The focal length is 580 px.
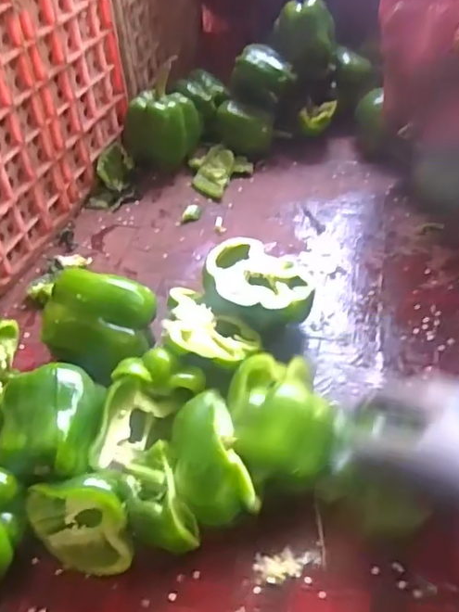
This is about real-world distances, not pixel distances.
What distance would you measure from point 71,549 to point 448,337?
0.385 metres

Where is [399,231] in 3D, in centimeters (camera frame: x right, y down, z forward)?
(20.4, -9.0, 69.6)

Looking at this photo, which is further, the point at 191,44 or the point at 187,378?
the point at 191,44

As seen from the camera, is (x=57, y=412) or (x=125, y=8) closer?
(x=57, y=412)

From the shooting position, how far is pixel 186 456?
0.411 meters

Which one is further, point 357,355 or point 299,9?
point 299,9

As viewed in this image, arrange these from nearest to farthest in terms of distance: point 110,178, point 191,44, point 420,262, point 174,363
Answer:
1. point 174,363
2. point 420,262
3. point 110,178
4. point 191,44

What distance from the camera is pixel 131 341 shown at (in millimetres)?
503

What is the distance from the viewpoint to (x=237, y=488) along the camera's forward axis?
0.410 metres

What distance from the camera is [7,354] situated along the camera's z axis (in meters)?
0.516

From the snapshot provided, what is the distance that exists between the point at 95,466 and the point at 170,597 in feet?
0.340

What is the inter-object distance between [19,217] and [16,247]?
0.034 meters

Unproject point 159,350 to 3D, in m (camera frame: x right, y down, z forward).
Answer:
(-0.058, 0.037, 0.480)

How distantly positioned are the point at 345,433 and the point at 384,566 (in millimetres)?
94

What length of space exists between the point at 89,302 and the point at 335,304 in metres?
0.254

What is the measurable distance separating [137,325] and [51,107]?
1.012 ft

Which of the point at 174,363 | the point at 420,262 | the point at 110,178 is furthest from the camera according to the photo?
the point at 110,178

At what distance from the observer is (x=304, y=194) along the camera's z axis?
29.78 inches

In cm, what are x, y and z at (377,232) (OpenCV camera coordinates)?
(17.7, -8.8, 69.2)

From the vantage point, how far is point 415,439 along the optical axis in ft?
1.283

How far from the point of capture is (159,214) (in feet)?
2.433

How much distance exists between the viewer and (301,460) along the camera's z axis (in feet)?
1.415

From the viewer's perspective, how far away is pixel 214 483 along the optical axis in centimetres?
40.0
